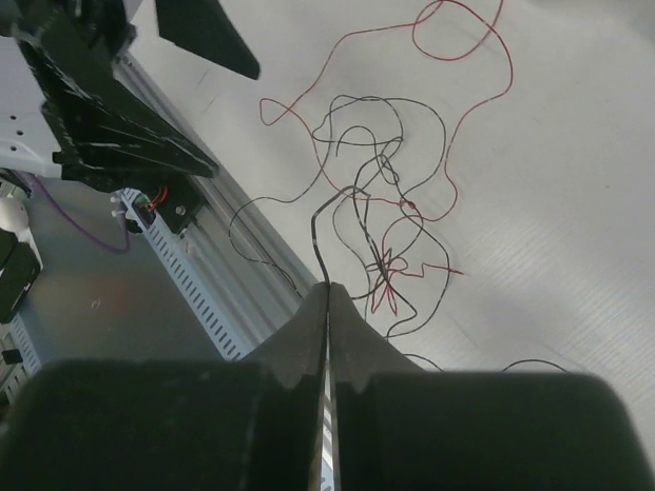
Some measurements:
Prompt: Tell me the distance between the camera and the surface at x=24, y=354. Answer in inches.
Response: 29.0

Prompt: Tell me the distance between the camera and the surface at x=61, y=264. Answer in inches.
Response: 27.8

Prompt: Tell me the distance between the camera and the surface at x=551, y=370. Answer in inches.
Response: 14.6

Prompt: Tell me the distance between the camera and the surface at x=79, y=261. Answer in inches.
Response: 26.9

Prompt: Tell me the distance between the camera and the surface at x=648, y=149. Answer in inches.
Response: 13.3

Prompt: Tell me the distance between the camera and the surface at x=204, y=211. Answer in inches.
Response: 22.0

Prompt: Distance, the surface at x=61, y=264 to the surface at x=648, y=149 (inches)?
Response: 32.4

